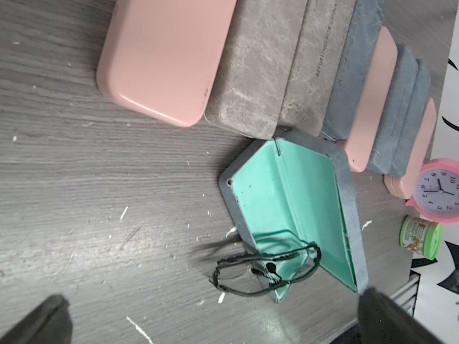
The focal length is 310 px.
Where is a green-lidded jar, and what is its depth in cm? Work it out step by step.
Position in the image: (420, 232)
Opposite edges: (416, 252), (425, 220)
Size in the image = √((425 − 416)² + (252 − 220)²) = 33 px
Actual size ≈ 6.0 cm
Depth = focal length × actual size / size in the image = 310 × 6.0 / 33 = 56.4 cm
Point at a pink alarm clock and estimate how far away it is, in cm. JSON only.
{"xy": [447, 196], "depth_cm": 54.6}
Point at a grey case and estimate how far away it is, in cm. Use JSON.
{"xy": [246, 97], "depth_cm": 22.3}
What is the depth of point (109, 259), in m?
0.21
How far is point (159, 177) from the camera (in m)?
0.22
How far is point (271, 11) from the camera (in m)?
0.23
